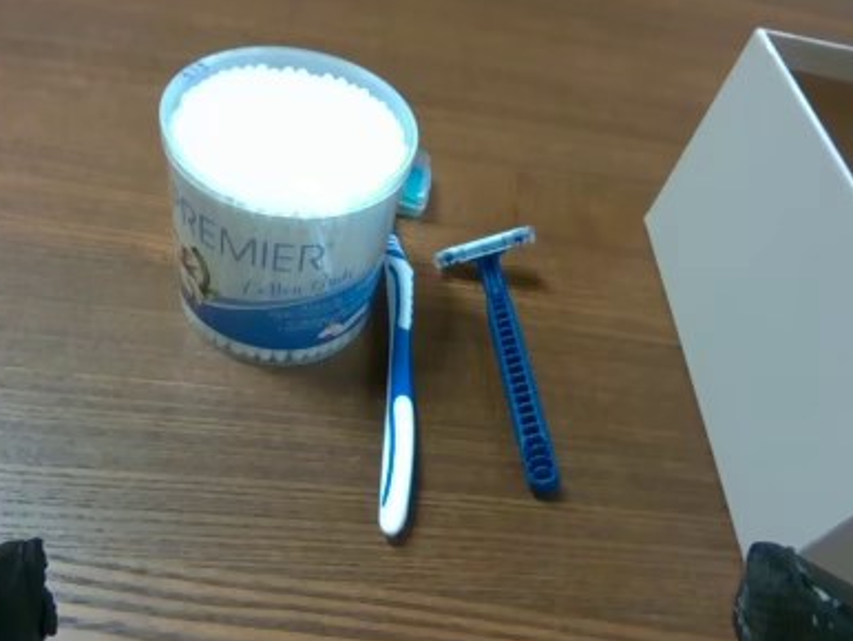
<question>If detections are sorted by top-left-origin y in descending order, which comes first, the round cotton-swab jar at 290,133 or the toothbrush at 398,452?</question>
<answer>the toothbrush</answer>
<question>Would shifting the blue razor at 480,253 to the right, in the camera's view, reduce its clearance from the round cotton-swab jar at 290,133?</question>
<answer>no</answer>
<question>If a banner gradually covered the image from the top down, which of the round cotton-swab jar at 290,133 or the toothbrush at 398,452 would be hidden first?</question>
<answer>the round cotton-swab jar</answer>
<question>Tap the round cotton-swab jar at 290,133 on its side nearest the blue razor at 480,253. Does it scoot right or left as the camera sees it?</question>
<answer>left</answer>
